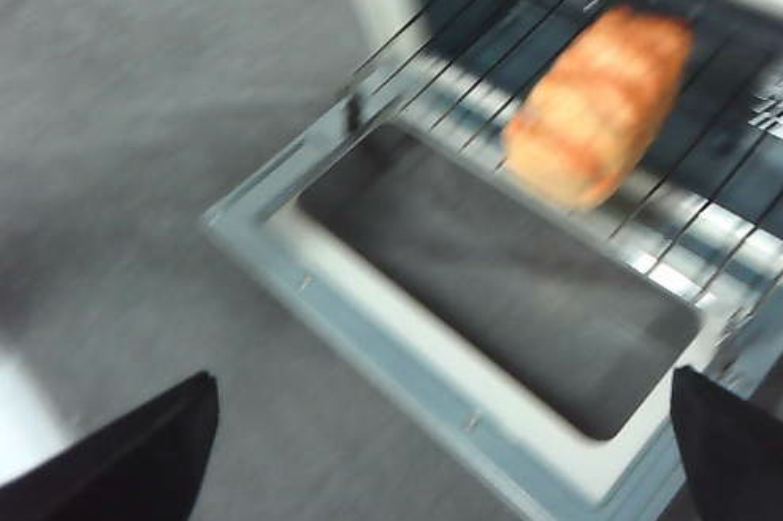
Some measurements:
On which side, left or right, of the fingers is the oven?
right
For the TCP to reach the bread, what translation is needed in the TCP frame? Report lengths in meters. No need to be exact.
right 0.06 m, up 0.00 m, forward 0.20 m
